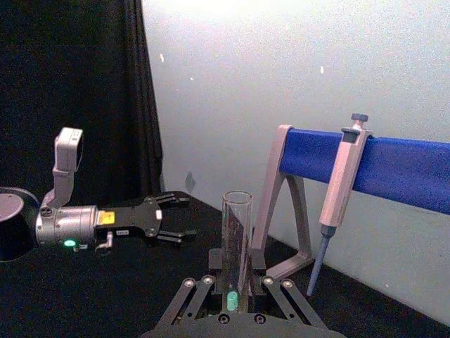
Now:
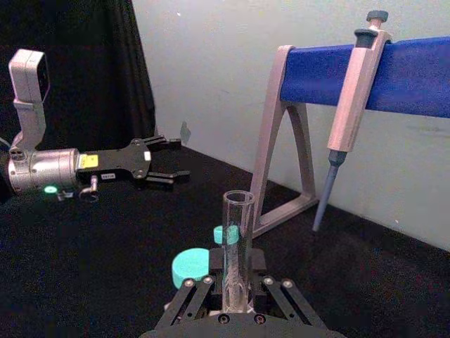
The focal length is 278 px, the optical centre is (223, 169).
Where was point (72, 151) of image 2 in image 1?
[93, 208]
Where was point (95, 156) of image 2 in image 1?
[112, 213]
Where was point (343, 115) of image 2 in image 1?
[333, 196]
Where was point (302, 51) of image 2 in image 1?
[299, 132]
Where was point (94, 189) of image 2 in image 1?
[110, 244]
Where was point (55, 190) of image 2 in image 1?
[73, 244]
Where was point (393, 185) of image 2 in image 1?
[382, 251]
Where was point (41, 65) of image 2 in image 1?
[80, 141]
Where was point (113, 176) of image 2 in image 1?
[127, 232]
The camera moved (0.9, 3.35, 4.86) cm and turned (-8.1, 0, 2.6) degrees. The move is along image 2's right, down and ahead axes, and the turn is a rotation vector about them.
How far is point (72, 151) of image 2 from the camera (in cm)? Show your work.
Match in image 1: (93, 208)
Lens distortion: small
Corrected for the turn = (93, 208) rotated by (8.1, 0, -2.6) degrees = (95, 174)
Parallax in x = 95 − 72 = 23 px
Pixels from centre = 95 − 223 = -128 px
Depth = (focal length × move right − pixels from centre × move ahead) / parallax = (278 × 0.9 − (-128) × 4.86) / 23 = (250.2 − (-622.08)) / 23 = 872.28 / 23 = 37.9 cm
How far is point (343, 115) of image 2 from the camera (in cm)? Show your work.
Match in image 1: (333, 196)
Lens distortion: small
Corrected for the turn = (333, 196) rotated by (8.1, 0, -2.6) degrees = (333, 152)
Parallax in y = 152 − 115 = 37 px
Pixels from centre = 152 − 169 = -17 px
Depth = (focal length × move down − pixels from centre × move ahead) / parallax = (278 × 3.35 − (-17) × 4.86) / 37 = (931.3 − (-82.62)) / 37 = 1013.92 / 37 = 27.4 cm
